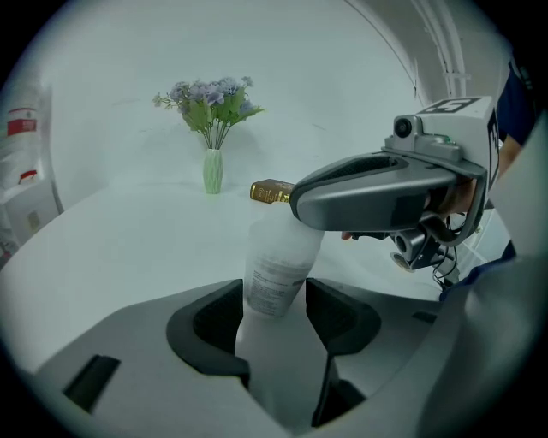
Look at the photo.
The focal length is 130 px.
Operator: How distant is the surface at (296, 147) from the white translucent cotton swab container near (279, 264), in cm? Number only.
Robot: 58.1
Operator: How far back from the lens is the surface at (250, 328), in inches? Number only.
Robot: 3.6
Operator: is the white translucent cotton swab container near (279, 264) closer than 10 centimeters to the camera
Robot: Yep.
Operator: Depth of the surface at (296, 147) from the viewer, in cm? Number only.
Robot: 53.2
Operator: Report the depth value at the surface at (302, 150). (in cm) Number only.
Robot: 54.8
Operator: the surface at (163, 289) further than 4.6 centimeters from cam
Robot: Yep.
